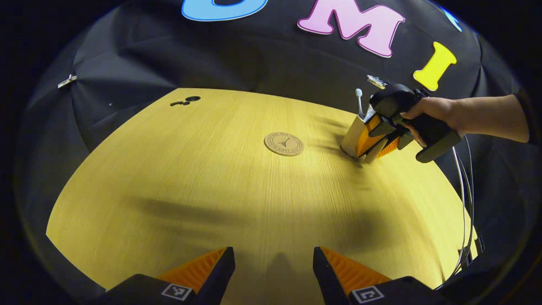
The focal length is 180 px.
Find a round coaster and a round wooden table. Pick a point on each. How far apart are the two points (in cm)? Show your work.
Round coaster: at (284, 143), depth ≈ 38.3 cm
Round wooden table: at (212, 192), depth ≈ 25.4 cm
Difference across the image ≈ 15.7 cm
Depth difference = 38.3 - 25.4 = 12.9 cm
Straight-line distance = √(difference across the image² + depth difference²) = √(15.7² + 12.9²) = 20.3 cm
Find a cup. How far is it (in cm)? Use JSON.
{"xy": [352, 136], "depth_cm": 37.9}
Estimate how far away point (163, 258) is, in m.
0.16
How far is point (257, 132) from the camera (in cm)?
40.0
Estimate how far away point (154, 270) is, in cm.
14.3
